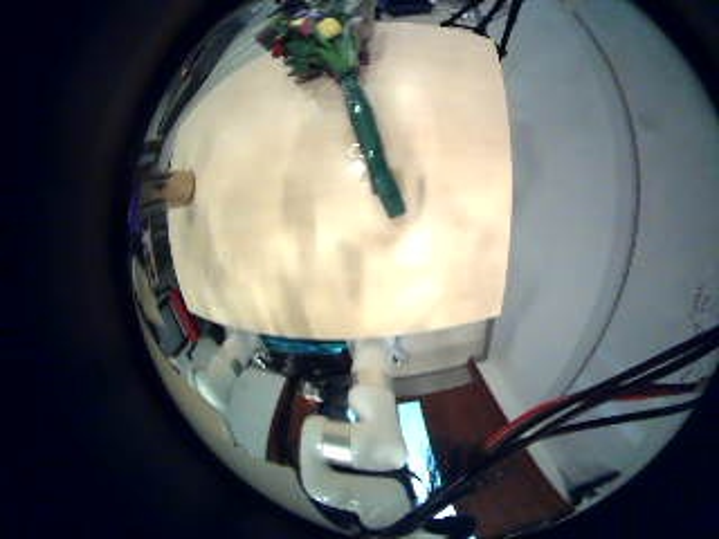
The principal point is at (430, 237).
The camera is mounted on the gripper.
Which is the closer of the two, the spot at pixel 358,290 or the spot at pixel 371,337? the spot at pixel 358,290
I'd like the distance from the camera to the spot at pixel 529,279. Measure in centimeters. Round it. 89 centimetres
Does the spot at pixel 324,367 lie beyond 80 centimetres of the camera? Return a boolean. false
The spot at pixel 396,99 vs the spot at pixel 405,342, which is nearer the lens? the spot at pixel 396,99
